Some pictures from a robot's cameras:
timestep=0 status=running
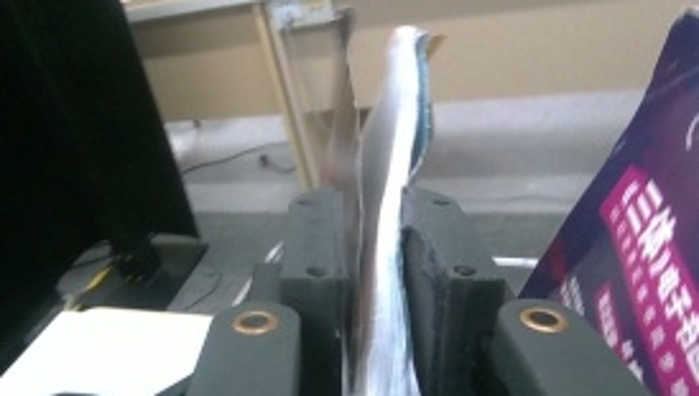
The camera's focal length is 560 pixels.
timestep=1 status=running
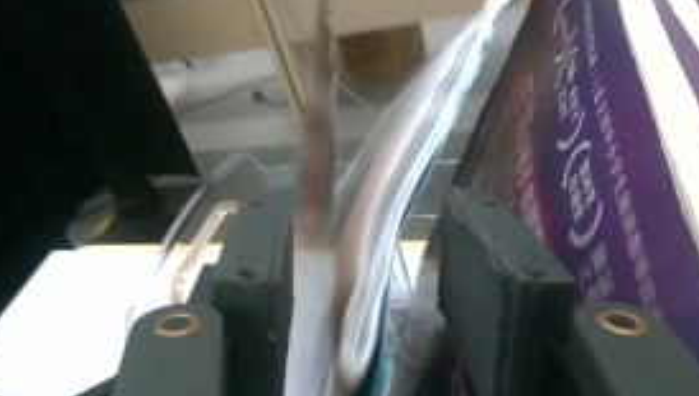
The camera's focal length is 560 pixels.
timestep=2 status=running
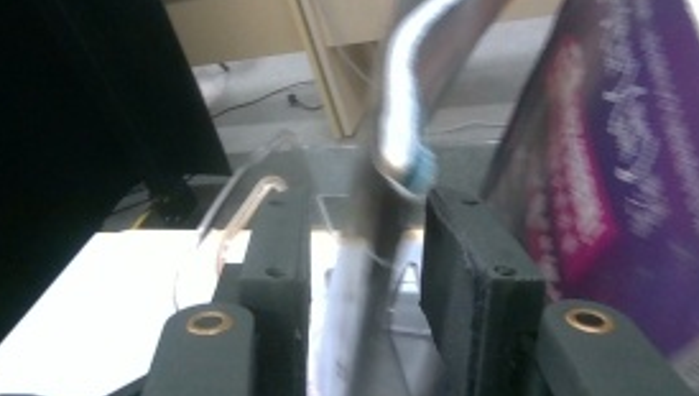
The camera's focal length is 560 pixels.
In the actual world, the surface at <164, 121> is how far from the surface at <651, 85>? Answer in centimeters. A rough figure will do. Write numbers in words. One hundred forty-nine centimetres.
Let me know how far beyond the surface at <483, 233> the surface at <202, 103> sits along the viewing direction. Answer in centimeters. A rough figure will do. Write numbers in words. One hundred thirty-five centimetres.
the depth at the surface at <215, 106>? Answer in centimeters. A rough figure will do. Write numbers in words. Two hundred thirty-two centimetres.
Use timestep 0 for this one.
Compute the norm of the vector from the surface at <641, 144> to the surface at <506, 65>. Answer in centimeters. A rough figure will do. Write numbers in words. One hundred thirty centimetres.
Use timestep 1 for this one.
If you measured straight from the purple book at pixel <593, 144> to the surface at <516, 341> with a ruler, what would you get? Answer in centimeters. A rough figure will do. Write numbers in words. Eight centimetres.
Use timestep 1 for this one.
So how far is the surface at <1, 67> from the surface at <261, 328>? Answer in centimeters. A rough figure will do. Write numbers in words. One hundred fifty-six centimetres.
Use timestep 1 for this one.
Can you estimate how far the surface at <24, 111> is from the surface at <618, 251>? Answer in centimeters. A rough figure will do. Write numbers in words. One hundred sixty centimetres.
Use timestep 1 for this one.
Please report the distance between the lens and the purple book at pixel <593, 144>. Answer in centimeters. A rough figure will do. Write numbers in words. Thirteen centimetres.
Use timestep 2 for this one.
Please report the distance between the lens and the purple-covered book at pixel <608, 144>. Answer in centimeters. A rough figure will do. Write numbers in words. Fifteen centimetres.
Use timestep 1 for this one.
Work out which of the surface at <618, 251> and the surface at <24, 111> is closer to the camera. The surface at <618, 251>.
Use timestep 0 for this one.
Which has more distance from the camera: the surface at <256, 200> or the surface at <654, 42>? The surface at <256, 200>.
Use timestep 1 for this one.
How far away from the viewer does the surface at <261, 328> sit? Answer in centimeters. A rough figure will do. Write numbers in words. Seven centimetres.
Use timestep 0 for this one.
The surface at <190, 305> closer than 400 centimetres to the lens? Yes.
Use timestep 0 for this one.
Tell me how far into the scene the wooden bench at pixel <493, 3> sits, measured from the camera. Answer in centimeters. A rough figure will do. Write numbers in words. One hundred thirty-five centimetres.
